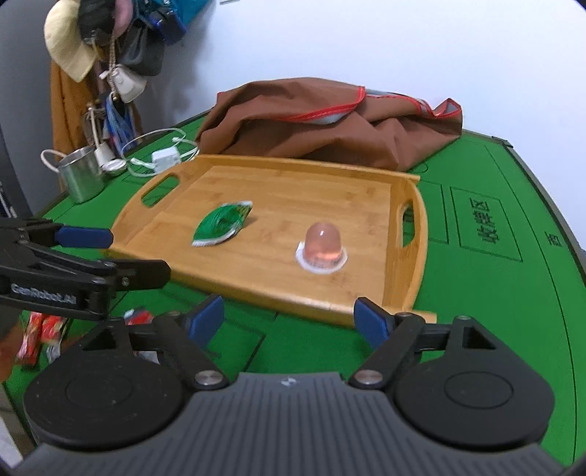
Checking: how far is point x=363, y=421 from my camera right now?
42 millimeters.
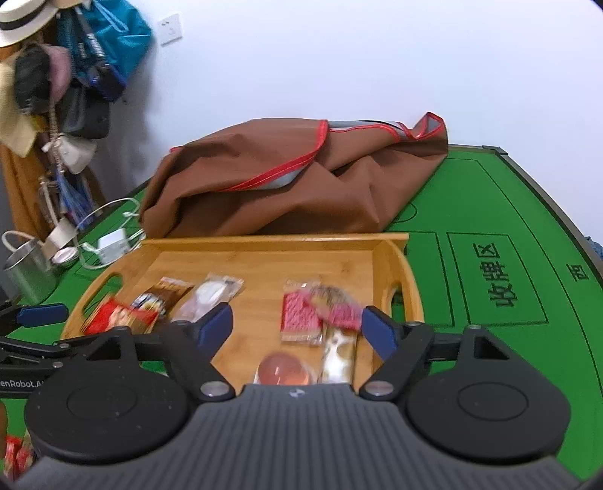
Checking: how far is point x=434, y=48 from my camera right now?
511 millimeters.
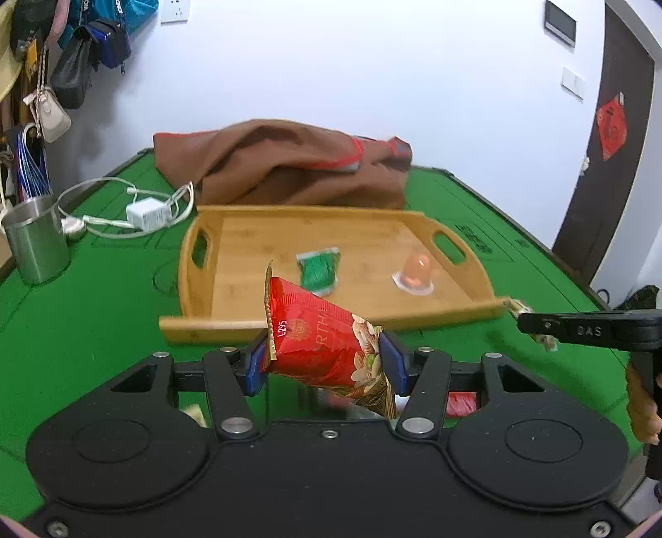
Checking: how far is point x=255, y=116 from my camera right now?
820 millimeters.
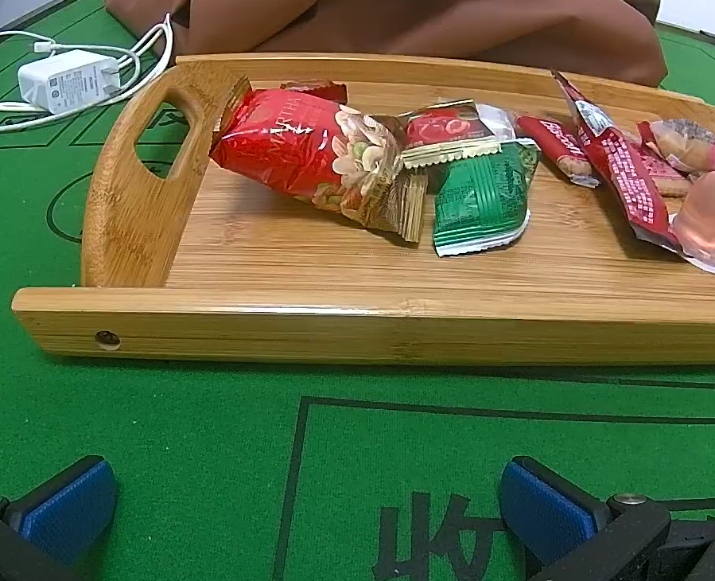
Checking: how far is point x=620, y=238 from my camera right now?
244 millimeters.
